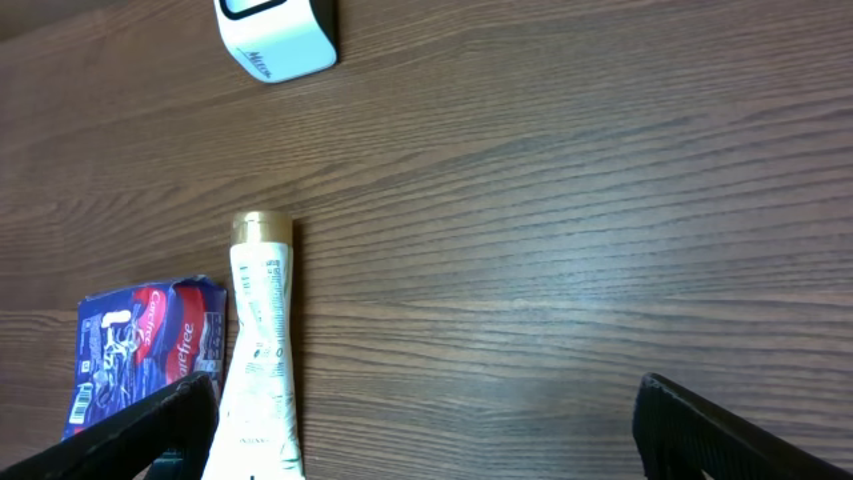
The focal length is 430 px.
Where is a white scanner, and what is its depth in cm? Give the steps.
Pixel: (276, 32)
Opposite edges: (224, 41), (333, 41)
Apparent size = 333 − 224 = 109 px
Actual size ≈ 9.3 cm
Distance = focal length × actual size ÷ apparent size = 430 × 9.3 ÷ 109 = 36.7 cm
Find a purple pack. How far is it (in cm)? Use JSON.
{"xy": [152, 324], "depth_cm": 32.8}
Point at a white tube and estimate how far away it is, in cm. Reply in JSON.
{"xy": [256, 440], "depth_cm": 31.0}
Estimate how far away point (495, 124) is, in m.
0.332
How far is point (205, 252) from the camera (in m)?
0.403
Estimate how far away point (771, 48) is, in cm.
27.9
